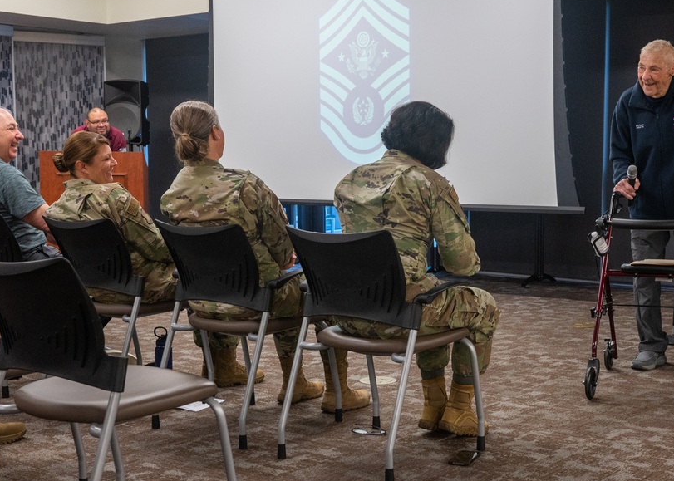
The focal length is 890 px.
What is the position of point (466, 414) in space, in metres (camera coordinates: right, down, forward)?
(0.48, 0.65, 3.30)

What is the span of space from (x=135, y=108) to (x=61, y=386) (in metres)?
7.70

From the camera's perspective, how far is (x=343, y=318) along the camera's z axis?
3.11 metres

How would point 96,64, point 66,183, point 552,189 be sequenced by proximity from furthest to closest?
1. point 96,64
2. point 552,189
3. point 66,183

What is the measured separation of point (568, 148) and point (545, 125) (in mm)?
243

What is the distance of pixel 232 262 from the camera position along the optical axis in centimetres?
327

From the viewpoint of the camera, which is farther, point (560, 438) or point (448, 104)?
point (448, 104)

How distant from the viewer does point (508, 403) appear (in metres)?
3.80

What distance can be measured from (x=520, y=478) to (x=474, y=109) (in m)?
4.41

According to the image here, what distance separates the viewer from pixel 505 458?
9.99ft

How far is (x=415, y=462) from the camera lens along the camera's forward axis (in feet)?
9.95

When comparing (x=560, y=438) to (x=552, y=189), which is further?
(x=552, y=189)

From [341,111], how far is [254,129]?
1.06m

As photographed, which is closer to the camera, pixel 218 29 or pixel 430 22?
pixel 430 22

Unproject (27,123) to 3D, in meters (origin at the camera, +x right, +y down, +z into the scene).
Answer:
(-3.46, -1.31, 10.09)

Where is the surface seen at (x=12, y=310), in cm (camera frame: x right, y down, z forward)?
(-78, 17, 218)

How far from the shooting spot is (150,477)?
2.91 meters

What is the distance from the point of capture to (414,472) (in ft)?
9.62

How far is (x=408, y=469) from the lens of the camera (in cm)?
296

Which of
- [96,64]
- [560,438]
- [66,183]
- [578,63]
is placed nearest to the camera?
[560,438]

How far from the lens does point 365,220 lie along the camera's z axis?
3159 millimetres

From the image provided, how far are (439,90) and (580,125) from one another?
1.51m

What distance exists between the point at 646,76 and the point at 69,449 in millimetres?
3066
